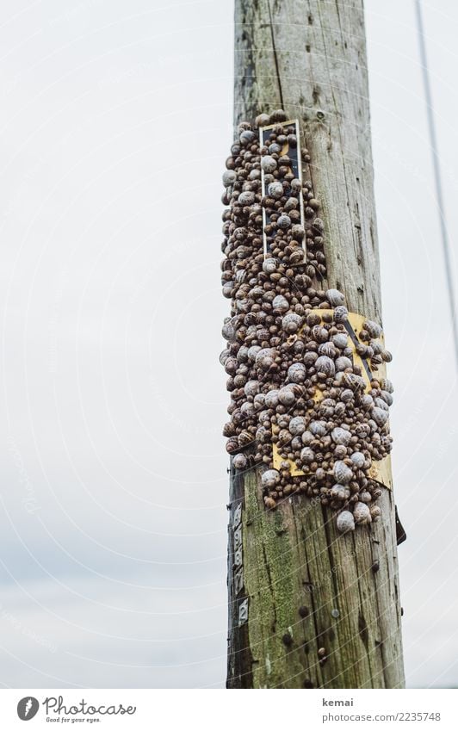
Measure the yellow metal sign for me, longest side. Give it in meters. Leave out the unit.
=> 0.24
